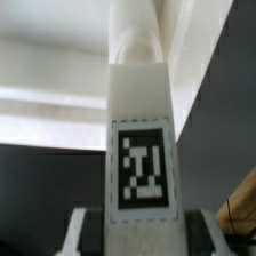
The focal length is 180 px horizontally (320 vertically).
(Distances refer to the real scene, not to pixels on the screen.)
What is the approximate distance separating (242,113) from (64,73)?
17.4 centimetres

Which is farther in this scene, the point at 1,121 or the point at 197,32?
the point at 1,121

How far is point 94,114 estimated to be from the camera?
0.14 m

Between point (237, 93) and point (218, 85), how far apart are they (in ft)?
0.07

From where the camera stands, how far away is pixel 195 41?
4.23 inches

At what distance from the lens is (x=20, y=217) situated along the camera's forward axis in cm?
26.6

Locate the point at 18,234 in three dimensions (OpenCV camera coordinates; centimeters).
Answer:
(-18.2, 10.0, 29.6)

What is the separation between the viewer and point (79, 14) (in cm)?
12.3

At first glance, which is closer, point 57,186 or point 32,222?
point 57,186

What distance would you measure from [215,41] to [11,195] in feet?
0.82

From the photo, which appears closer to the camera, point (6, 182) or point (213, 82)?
point (213, 82)

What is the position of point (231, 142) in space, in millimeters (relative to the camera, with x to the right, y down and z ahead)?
(118, 11, 210)

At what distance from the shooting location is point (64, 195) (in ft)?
0.79

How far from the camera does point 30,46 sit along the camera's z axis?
132mm

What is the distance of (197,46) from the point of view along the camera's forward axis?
109 mm

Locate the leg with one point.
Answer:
(139, 137)

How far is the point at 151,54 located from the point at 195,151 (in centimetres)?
13.2

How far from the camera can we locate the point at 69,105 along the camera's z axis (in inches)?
5.19
